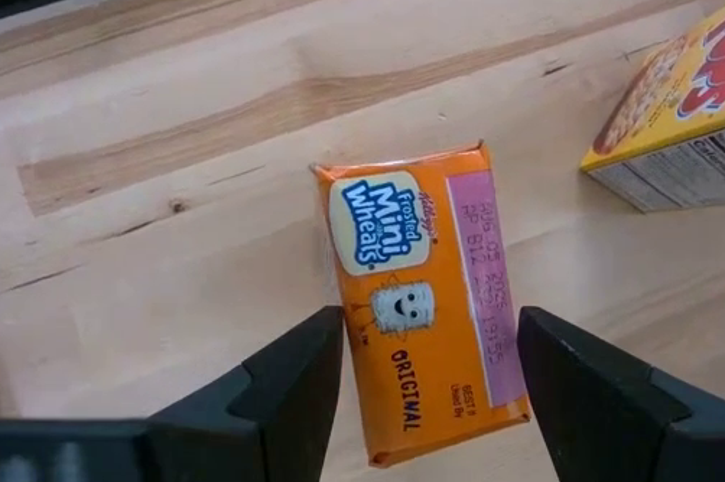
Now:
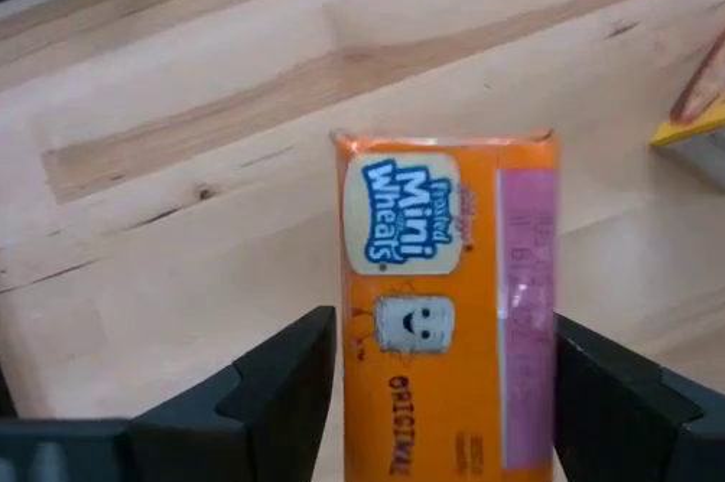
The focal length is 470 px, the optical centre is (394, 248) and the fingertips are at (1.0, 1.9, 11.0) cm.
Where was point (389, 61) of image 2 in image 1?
[353, 90]
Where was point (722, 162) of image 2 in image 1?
[636, 186]
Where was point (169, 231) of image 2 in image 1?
[144, 241]
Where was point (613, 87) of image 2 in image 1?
[548, 118]
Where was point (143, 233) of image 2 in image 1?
[120, 242]
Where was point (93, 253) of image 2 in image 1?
[69, 261]
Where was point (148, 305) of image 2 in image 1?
[121, 311]
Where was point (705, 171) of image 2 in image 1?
[624, 192]
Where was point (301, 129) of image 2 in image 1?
[270, 150]
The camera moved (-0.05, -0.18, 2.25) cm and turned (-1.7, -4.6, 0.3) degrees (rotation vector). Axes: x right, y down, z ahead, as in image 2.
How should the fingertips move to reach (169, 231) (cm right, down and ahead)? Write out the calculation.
Same point in image 1: (144, 241)
Lens distortion: small
Corrected for the turn = (144, 241) rotated by (1.7, 4.6, -0.3) degrees = (190, 229)
Shift in x = 190 - 169 = 21 px
Pixels from centre = 190 - 394 = -204 px
Depth = (focal length * move right - pixels from centre * move ahead) / shift = (470 * (-0.05) - (-204) * 2.25) / 21 = (-23.5 - (-459)) / 21 = 435.5 / 21 = 20.7 cm
Right of the camera = (x - centre x) * depth / focal length = (169 - 394) * 20.7 / 470 = -9.9 cm
Down from the camera = (y - centre y) * depth / focal length = (231 - 248) * 20.7 / 470 = -0.7 cm
Offset = (right, down, depth) - fingertips = (-9.9, -0.7, 20.7) - (1.0, 1.9, 11.0) = (-10.9, -2.6, 9.7) cm
Between the fingers? no
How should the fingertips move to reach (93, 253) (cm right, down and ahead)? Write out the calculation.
Same point in image 1: (69, 261)
Lens distortion: small
Corrected for the turn = (69, 261) rotated by (1.7, 4.6, -0.3) degrees = (122, 248)
Shift in x = 122 - 93 = 29 px
Pixels from centre = 122 - 394 = -272 px
Depth = (focal length * move right - pixels from centre * move ahead) / shift = (470 * (-0.05) - (-272) * 2.25) / 29 = (-23.5 - (-612)) / 29 = 588.5 / 29 = 20.3 cm
Right of the camera ≈ -13.2 cm
Down from the camera ≈ 0.2 cm
Offset = (right, down, depth) - fingertips = (-13.2, 0.2, 20.3) - (1.0, 1.9, 11.0) = (-14.2, -1.7, 9.3) cm
Between the fingers? no
